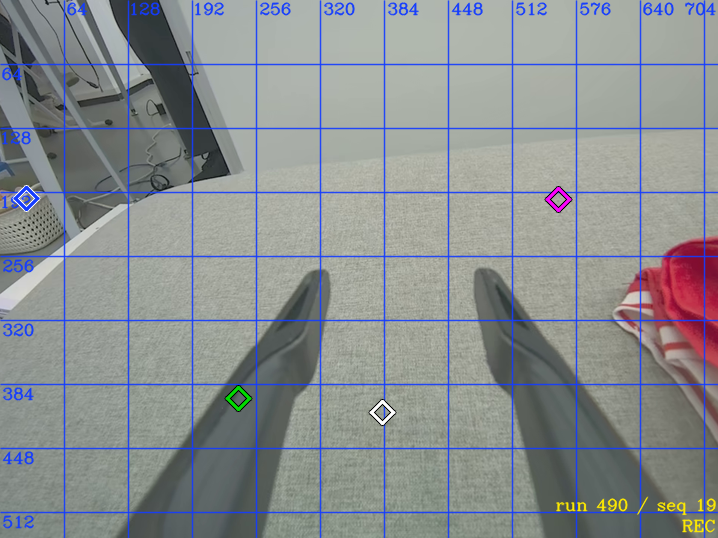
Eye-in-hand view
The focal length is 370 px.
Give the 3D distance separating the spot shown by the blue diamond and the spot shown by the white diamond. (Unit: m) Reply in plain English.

They're about 1.404 m apart.

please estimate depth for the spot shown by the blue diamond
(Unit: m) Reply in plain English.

Its depth is about 1.114 m.

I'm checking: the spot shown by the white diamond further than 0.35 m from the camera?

No

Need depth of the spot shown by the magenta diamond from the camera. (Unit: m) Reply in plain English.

Its depth is about 0.266 m.

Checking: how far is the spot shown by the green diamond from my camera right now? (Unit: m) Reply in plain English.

I'd say 0.067 m.

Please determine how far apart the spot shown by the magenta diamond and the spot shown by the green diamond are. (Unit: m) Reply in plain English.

About 0.275 m.

